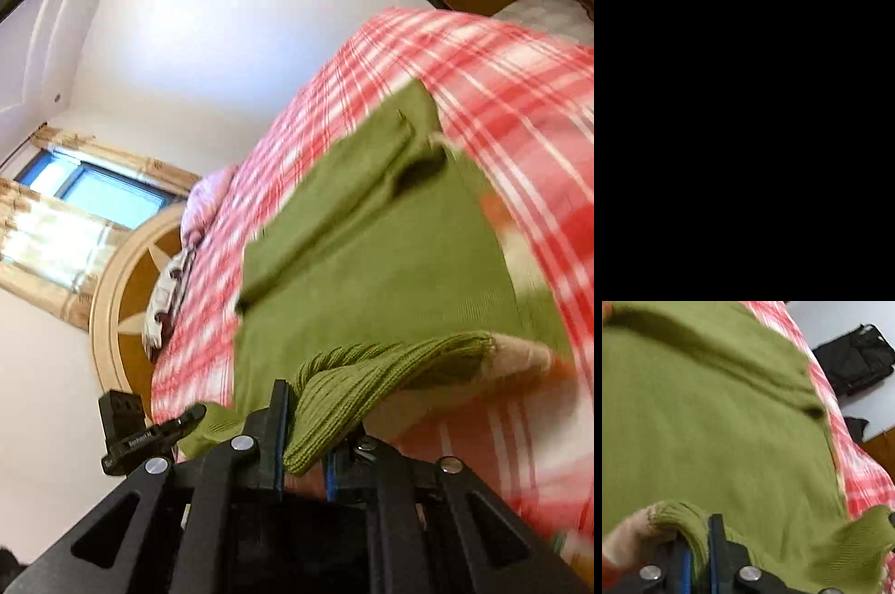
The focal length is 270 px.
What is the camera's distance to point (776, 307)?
70.2cm

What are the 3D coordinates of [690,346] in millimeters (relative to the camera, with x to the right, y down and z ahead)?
(-55, -101, 244)

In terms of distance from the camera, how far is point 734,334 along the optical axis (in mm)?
341

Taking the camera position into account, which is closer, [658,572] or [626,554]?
[658,572]

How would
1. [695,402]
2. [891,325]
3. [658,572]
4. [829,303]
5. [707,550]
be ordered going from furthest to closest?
[829,303] → [891,325] → [695,402] → [707,550] → [658,572]

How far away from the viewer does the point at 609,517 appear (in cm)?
13.2

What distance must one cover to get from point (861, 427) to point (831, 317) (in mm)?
1199

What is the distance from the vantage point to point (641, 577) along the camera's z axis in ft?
0.230

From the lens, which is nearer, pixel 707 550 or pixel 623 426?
pixel 707 550

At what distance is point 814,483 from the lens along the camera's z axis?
34.5 cm

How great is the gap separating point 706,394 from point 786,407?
156mm

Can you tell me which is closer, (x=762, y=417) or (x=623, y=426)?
(x=623, y=426)

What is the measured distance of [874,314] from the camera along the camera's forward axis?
2.035 metres

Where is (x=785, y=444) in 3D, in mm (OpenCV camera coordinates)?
(44, -4, 315)

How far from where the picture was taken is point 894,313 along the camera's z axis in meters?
1.894

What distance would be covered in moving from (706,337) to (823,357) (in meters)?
2.117

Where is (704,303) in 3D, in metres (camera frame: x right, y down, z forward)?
(-0.058, -0.215, 0.349)

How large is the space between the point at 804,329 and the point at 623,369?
2.769 meters

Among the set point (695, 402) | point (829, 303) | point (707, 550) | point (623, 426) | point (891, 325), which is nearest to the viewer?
point (707, 550)

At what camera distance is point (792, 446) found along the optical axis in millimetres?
328

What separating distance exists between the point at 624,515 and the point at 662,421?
0.259ft

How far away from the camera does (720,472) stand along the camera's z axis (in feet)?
0.713

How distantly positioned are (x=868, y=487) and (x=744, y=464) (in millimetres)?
406
